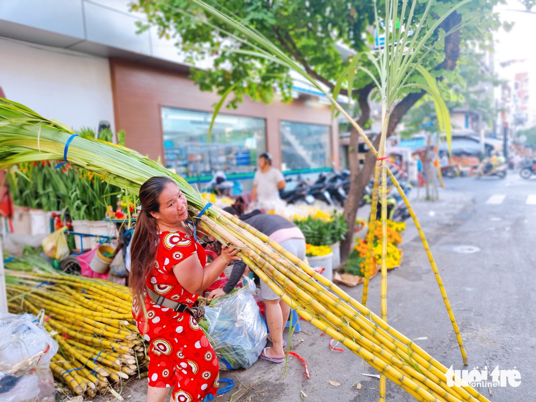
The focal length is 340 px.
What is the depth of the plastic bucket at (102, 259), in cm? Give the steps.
Endpoints: (108, 245), (96, 272)
Physical size ≈ 30.5 cm
Size in pixels = sqrt((108 - 96)^2 + (272 - 245)^2) = 30 px
Depth = focal length * physical size / size in pixels = 340 * 30.5 / 30 = 345.7 cm
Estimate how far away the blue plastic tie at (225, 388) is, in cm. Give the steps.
Endpoints: (219, 381), (233, 381)
Physical size ≈ 10.6 cm
Size in pixels = 233 - 219 = 14 px
Depth = focal length * physical size / size in pixels = 340 * 10.6 / 14 = 257.4 cm
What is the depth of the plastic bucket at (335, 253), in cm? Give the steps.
Endpoints: (334, 243), (334, 269)
Physical size ≈ 36.8 cm
Size in pixels = 269 - 243 = 26 px
Depth = focal length * physical size / size in pixels = 340 * 36.8 / 26 = 481.2 cm
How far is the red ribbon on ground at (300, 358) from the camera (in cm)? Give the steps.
Endpoints: (288, 351), (310, 377)
Physical size ≈ 27.9 cm
Size in pixels = sqrt((310 - 288)^2 + (377 - 351)^2) = 34 px
Depth = focal length * physical size / size in pixels = 340 * 27.9 / 34 = 279.0 cm
